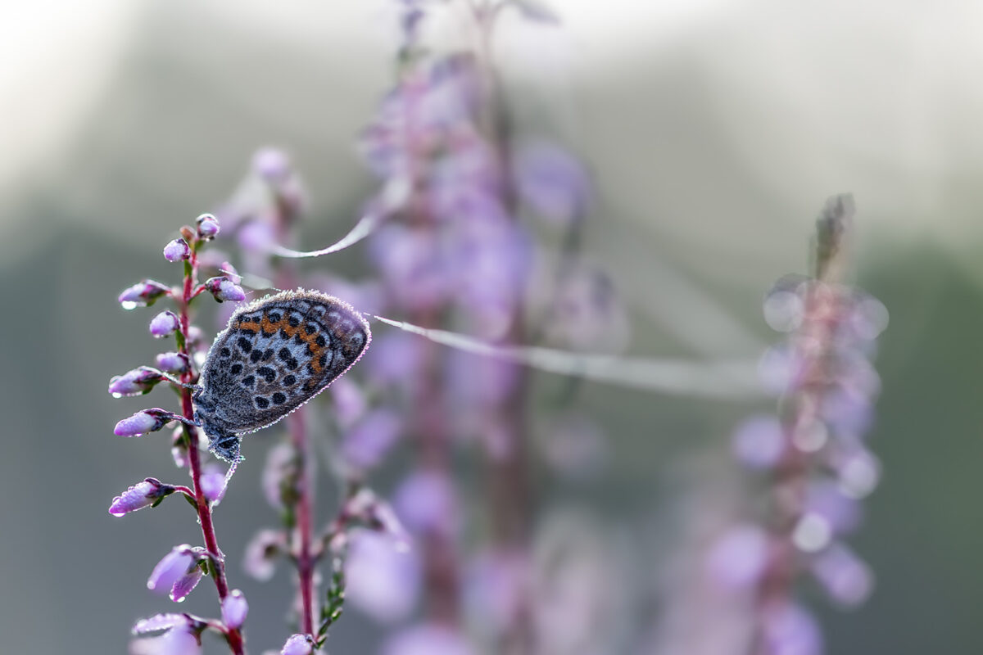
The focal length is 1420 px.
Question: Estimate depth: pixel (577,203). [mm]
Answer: Approximately 164 mm.

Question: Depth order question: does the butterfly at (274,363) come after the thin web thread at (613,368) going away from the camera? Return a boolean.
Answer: False

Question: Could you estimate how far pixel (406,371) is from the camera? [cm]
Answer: Approximately 16.3 cm.

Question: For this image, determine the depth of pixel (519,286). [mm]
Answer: Approximately 160 mm.

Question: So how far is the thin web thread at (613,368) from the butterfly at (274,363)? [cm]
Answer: Approximately 4.5 cm.

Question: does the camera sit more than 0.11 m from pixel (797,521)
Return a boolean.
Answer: True

